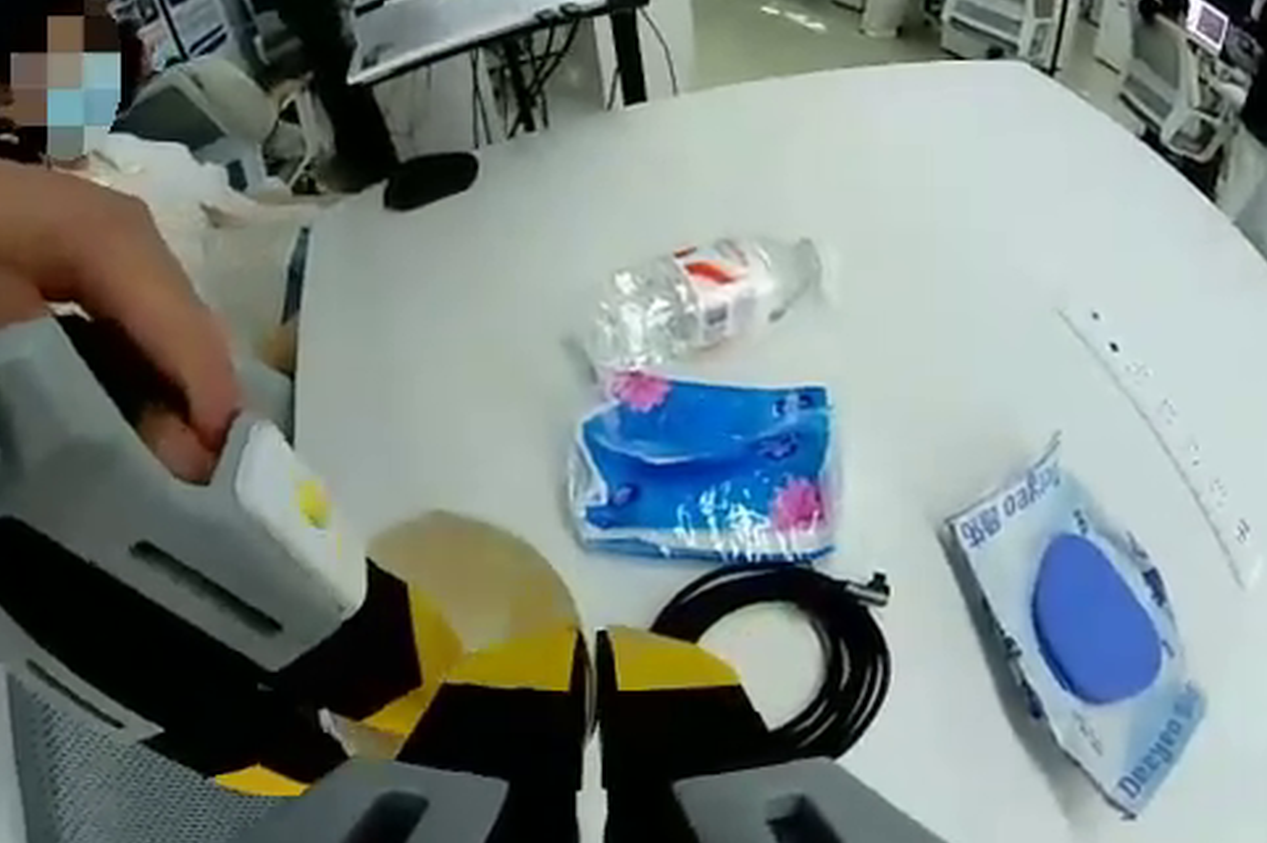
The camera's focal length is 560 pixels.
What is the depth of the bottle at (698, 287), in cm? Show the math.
True span: about 5.8 cm
Edge pixels: (686, 251), (717, 343)
Span in pixels = sqrt((717 - 686)^2 + (343 - 251)^2) = 97 px
Depth = focal length * true span / span in pixels = 560 * 5.8 / 97 = 33.5 cm
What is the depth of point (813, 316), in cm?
35.0
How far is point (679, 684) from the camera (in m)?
0.083
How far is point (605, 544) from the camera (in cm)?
26.8
